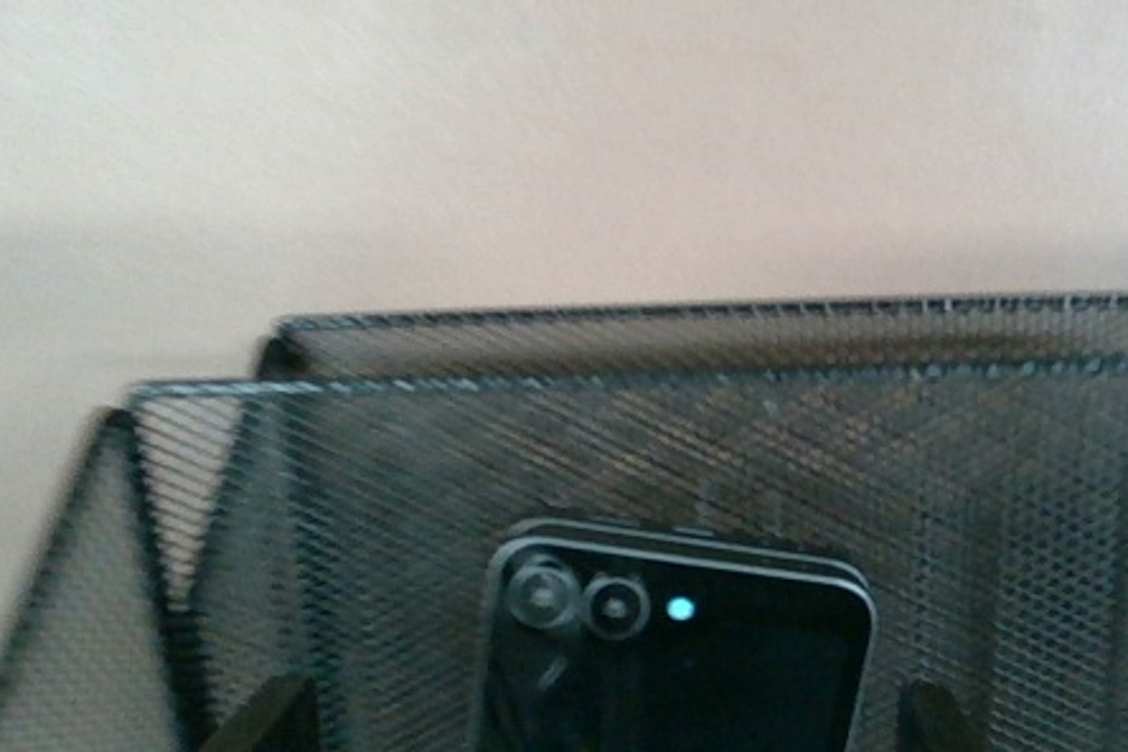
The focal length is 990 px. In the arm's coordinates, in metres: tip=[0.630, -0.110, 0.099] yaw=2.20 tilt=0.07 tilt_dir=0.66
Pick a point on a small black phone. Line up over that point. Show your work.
Small black phone: at (671, 669)
Going straight down, the gripper lands at: (621, 659)
Error right in the picture ≈ 0.010 m
Error up in the picture ≈ -0.002 m
Picture right, in the arm's axes = (cos(yaw), sin(yaw)) = (cos(2.20), sin(2.20)) = (-0.589, 0.808)
Picture up, in the arm's axes = (-sin(yaw), cos(yaw)) = (-0.808, -0.589)
Move = error right * picture right + error up * picture up = 0.010 * (-0.589, 0.808) + (-0.002) * (-0.808, -0.589) = (-0.004, 0.009) m
Goal = tip + move = (0.630, -0.110) + (-0.004, 0.009) = (0.626, -0.101) m
Distance to move = sqrt((-0.004)^2 + 0.009^2) = 0.010 m
Lined up to begin with (within 0.02 m)? 0.010 < 0.02, so yes
